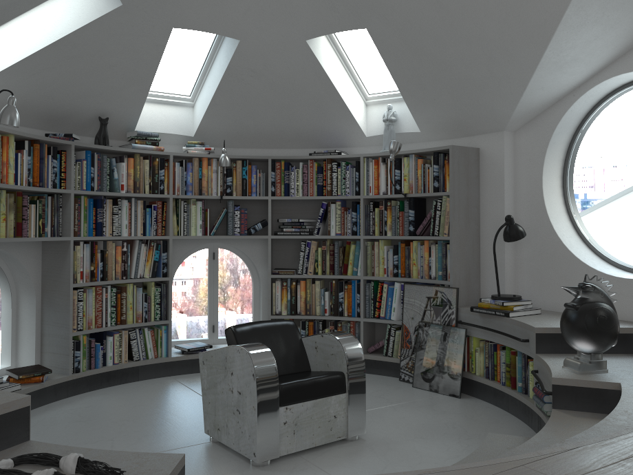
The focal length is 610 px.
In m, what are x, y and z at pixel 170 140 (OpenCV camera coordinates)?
(-1.42, -0.94, 5.92)

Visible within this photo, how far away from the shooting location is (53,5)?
4182mm

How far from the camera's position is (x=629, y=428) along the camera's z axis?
200cm

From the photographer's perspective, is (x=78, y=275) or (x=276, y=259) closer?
(x=78, y=275)

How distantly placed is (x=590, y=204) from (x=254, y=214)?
30.8 metres

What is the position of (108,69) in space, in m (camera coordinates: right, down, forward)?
(-1.65, -1.33, 4.82)

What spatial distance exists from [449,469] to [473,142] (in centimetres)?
408

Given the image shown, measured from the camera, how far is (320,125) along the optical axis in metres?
5.91

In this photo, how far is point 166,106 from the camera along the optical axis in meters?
5.80

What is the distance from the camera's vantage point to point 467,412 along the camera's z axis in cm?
450

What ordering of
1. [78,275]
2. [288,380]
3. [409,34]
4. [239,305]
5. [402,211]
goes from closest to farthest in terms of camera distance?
[288,380] → [409,34] → [78,275] → [402,211] → [239,305]

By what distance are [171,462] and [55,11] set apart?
3.34m

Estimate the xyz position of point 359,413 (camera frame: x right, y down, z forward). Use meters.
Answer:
(0.27, 1.12, 3.92)

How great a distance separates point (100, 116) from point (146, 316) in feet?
5.91

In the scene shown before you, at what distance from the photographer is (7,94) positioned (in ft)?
14.6

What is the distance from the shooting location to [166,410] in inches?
181

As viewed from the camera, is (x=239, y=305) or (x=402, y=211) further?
(x=239, y=305)

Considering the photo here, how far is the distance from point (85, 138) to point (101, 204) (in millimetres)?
654

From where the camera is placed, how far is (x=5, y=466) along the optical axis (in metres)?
2.13

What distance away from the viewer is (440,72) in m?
4.78

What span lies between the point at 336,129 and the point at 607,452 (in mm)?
4508

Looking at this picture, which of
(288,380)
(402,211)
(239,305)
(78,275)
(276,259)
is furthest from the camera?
(239,305)
